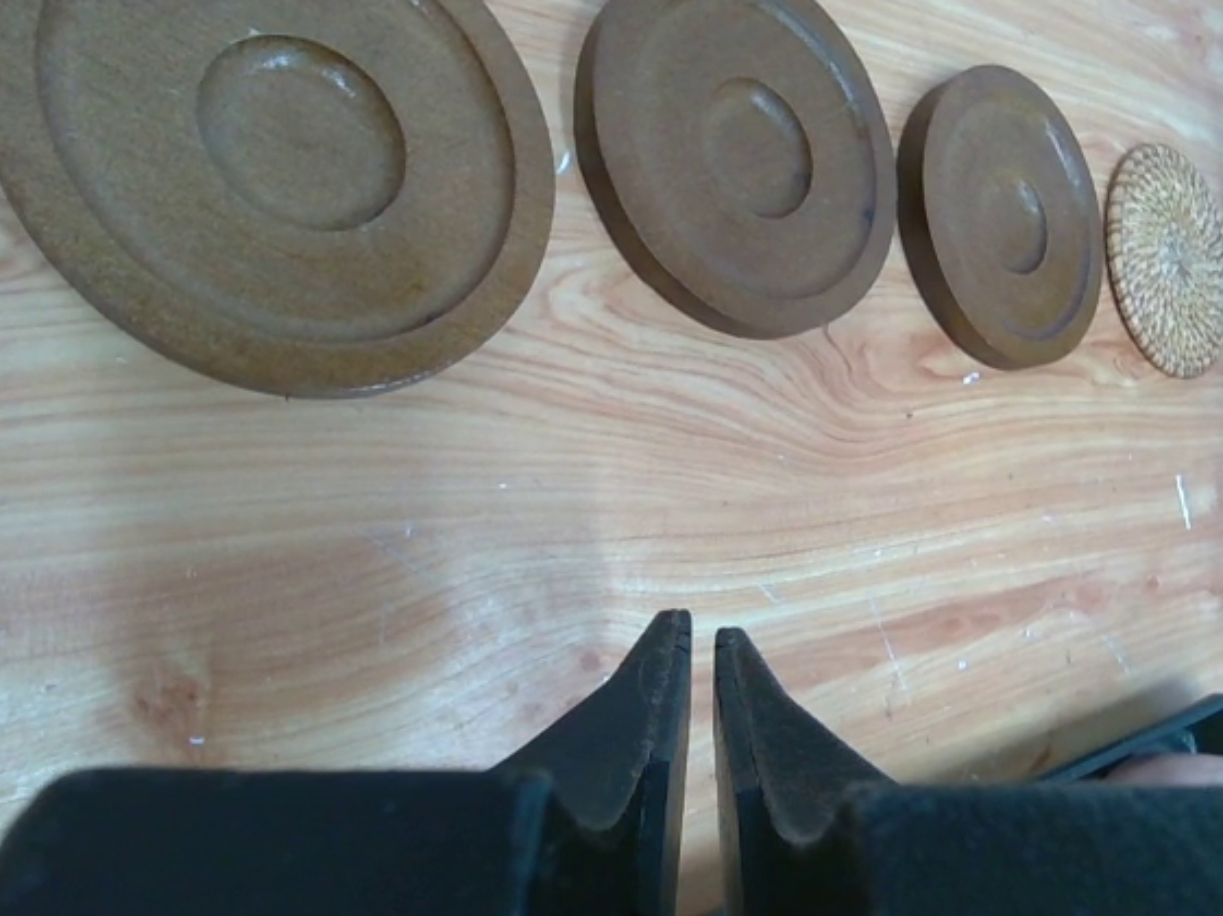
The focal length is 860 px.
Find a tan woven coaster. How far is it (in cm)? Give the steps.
Position in the image: (1165, 227)
Opposite edges: (1156, 145), (1182, 375)
Size in pixels = √((1182 - 1156)² + (375 - 145)²) = 231 px
Physical size ≈ 10.6 cm
Distance = focal length × physical size / size in pixels = 860 × 10.6 / 231 = 39.5 cm
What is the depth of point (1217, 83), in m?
0.431
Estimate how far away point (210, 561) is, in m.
0.170
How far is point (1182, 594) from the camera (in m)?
0.387
